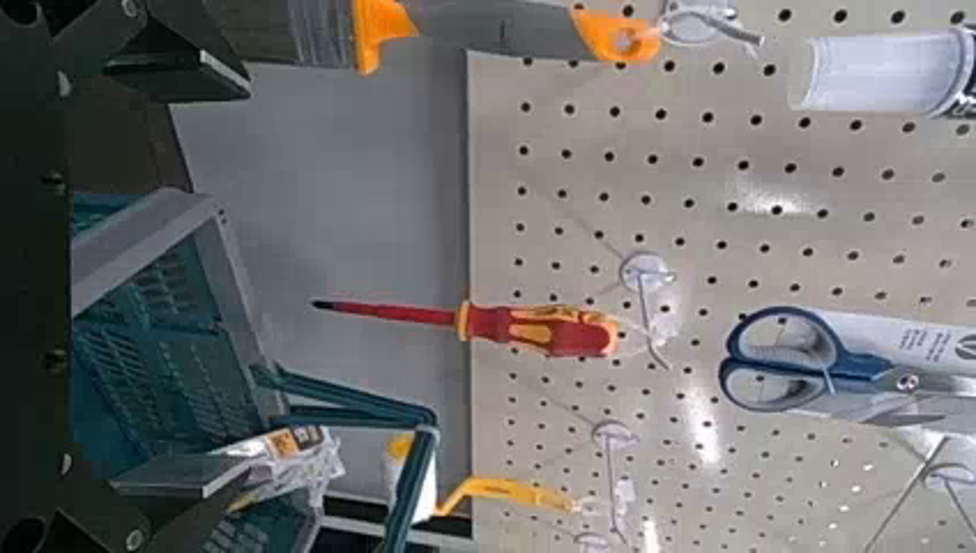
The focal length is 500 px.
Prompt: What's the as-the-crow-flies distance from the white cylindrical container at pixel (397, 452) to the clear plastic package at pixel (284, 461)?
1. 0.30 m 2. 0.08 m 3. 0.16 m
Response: 2

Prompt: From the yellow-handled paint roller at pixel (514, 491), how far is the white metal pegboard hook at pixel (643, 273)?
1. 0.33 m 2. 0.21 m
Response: 2

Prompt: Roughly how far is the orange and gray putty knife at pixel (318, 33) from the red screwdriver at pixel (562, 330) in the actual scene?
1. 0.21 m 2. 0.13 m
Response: 1

